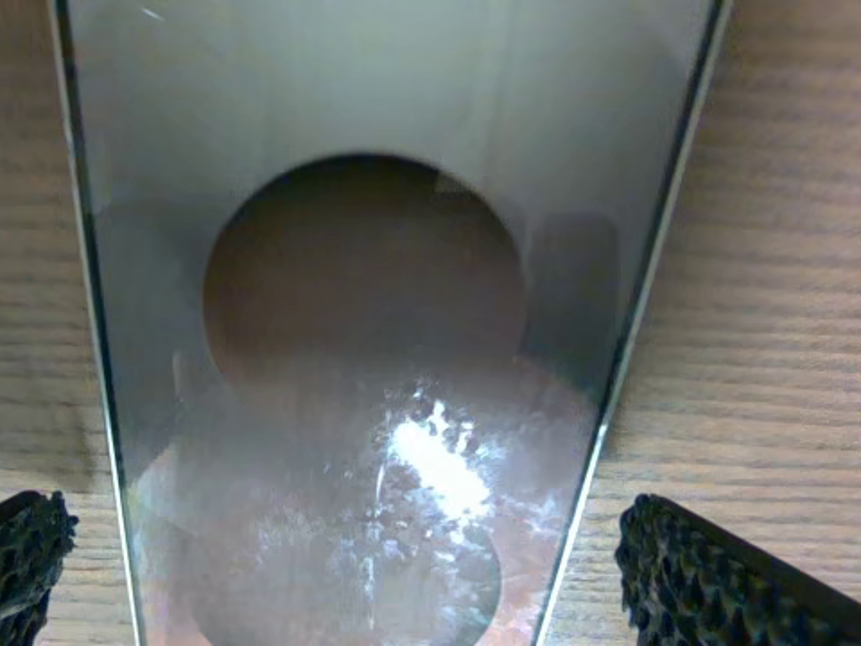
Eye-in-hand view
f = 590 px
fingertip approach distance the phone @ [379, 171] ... 0.01 m.
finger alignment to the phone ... Right: 0.01 m, then up: 0.06 m.
